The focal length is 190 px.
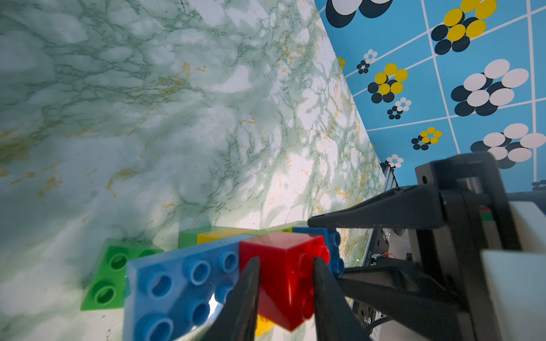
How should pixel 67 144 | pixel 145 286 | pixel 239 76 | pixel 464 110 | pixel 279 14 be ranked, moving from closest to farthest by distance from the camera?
pixel 145 286 < pixel 67 144 < pixel 239 76 < pixel 279 14 < pixel 464 110

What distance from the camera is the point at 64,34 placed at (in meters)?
0.143

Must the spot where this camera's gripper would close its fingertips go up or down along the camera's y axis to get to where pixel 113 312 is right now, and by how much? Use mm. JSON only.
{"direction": "down", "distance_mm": 53}

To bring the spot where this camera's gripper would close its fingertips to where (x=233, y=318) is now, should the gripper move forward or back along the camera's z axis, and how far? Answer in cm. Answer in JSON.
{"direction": "back", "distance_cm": 3.7}

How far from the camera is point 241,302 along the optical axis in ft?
0.213

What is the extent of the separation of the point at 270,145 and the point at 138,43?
0.560ft

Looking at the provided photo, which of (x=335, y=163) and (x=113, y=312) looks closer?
(x=113, y=312)

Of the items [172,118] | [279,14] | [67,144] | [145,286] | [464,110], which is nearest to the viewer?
[145,286]

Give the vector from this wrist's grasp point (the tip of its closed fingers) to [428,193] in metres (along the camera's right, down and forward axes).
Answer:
(0.078, -0.034, 0.007)

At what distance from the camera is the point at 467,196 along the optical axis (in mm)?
97

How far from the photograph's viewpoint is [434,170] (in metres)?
0.125

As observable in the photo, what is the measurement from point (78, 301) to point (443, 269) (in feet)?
0.758

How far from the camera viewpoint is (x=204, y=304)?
0.292 feet

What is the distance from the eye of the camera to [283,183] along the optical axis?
27.5 cm

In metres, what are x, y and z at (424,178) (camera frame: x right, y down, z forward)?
(0.103, 0.012, 0.139)

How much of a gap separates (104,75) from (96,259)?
0.436 ft

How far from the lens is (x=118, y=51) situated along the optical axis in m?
0.164

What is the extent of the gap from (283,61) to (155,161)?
0.245m

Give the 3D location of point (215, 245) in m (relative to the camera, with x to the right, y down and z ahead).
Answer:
(-0.035, 0.043, 0.102)

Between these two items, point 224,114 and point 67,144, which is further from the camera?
point 224,114

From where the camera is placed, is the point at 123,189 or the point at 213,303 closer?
the point at 213,303

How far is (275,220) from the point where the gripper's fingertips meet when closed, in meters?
0.163

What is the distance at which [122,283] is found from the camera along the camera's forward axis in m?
0.116

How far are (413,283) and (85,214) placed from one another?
0.746 ft

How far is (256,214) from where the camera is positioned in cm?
23.5

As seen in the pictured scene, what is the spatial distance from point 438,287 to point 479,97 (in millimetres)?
499

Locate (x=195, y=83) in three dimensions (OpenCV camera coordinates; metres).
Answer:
(-0.094, -0.078, 0.208)
